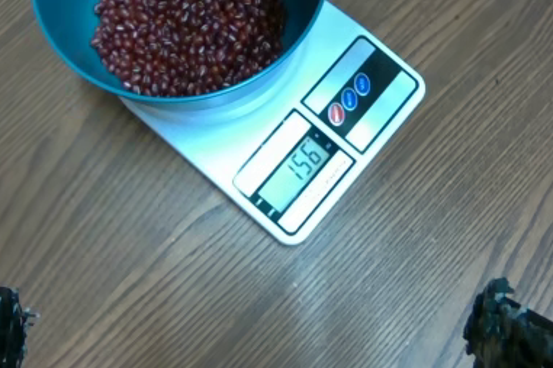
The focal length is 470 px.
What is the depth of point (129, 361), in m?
0.304
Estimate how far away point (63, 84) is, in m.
0.354
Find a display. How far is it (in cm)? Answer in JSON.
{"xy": [301, 164], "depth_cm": 31.4}
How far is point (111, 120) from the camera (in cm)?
34.6
